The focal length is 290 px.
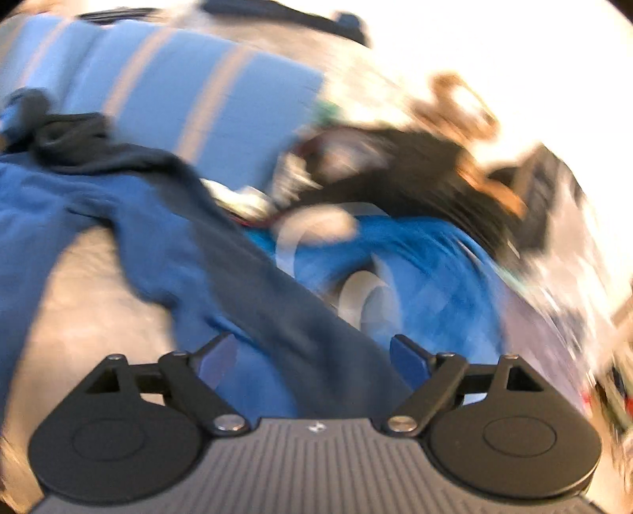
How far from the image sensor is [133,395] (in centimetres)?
6.0

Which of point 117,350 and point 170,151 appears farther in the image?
point 170,151

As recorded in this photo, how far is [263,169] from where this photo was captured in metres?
0.53

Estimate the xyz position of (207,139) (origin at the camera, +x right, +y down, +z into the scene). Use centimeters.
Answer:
(-20.2, -24.6, 49.4)

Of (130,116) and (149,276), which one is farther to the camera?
(130,116)

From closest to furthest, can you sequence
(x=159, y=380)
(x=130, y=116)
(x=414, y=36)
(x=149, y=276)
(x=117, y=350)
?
(x=159, y=380) → (x=117, y=350) → (x=149, y=276) → (x=130, y=116) → (x=414, y=36)

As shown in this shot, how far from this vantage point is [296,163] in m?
0.50

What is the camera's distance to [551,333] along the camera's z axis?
307mm

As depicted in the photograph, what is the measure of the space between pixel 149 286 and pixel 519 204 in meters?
0.78

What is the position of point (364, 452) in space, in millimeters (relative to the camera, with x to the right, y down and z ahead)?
(10, 36, 49)

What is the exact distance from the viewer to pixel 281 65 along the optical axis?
493 millimetres

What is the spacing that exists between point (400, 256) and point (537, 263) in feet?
1.30

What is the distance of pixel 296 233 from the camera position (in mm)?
431

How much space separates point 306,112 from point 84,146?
1.442 feet

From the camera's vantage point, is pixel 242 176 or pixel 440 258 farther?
pixel 242 176

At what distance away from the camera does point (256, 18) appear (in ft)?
1.64

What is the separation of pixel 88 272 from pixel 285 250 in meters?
0.28

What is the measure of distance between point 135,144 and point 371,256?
19.32 inches

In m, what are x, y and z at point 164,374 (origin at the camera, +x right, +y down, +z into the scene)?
(-0.044, 0.031, 0.074)

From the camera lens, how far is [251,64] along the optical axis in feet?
1.57

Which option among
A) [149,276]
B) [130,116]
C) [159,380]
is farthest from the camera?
[130,116]

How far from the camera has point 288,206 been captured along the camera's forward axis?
18.56 inches

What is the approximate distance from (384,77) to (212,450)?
781 millimetres
